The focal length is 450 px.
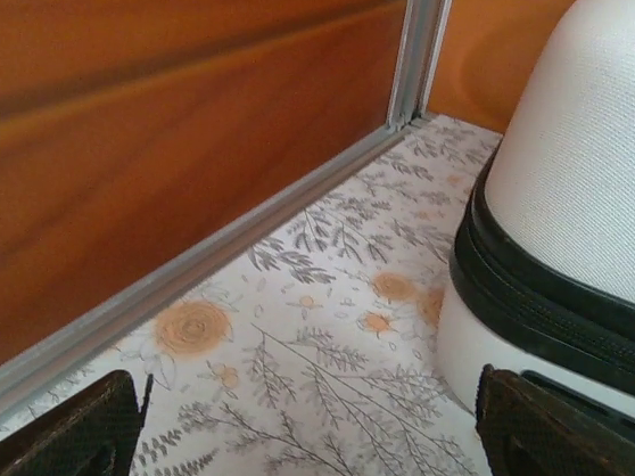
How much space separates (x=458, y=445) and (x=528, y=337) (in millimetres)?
88

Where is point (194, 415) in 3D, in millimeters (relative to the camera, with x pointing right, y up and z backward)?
(-66, -95, -234)

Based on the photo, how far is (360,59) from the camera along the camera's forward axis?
488 millimetres

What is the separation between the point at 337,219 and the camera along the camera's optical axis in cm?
38.2

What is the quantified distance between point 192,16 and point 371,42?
9.95 inches

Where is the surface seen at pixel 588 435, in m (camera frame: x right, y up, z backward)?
(0.039, -0.028, -0.064)

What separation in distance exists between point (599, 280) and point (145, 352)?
23.5 centimetres

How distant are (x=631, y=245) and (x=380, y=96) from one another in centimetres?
44.6

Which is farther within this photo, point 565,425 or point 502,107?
point 502,107

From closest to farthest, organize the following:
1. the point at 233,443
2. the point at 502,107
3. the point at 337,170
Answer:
1. the point at 233,443
2. the point at 337,170
3. the point at 502,107

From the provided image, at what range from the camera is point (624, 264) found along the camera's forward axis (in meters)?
0.153

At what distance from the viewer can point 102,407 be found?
78 millimetres

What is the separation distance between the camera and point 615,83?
0.448 ft

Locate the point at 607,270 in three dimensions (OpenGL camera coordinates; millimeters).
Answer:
(101, -11, -157)

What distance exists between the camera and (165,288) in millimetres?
304

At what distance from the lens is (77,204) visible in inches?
11.19

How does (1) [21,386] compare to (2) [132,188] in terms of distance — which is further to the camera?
(2) [132,188]

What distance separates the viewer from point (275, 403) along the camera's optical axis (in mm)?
243

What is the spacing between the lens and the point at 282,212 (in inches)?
15.37

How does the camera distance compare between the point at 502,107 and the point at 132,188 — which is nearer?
the point at 132,188

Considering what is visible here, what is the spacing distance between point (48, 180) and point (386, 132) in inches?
15.93

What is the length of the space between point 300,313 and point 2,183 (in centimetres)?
19.3

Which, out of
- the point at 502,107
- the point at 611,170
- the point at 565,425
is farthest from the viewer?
the point at 502,107
